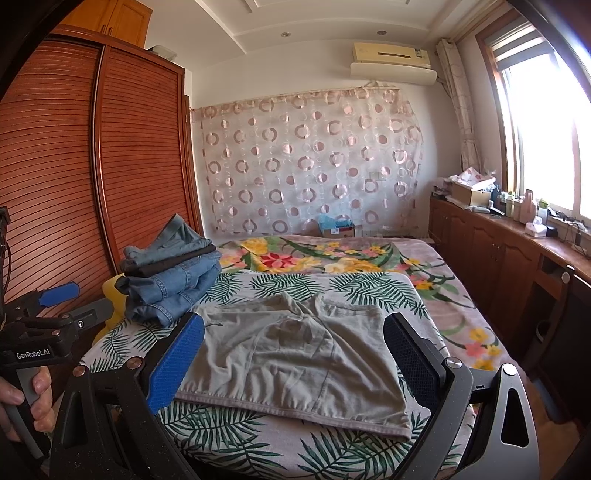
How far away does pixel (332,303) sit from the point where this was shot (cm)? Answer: That's 44.1 cm.
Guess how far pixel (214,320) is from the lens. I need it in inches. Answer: Its depth is about 16.1 in.
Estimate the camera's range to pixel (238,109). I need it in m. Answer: Around 2.021 m.
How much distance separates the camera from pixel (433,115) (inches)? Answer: Estimated at 67.4 in.
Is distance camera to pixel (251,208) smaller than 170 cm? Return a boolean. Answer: false
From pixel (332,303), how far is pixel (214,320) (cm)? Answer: I get 23.3 cm.
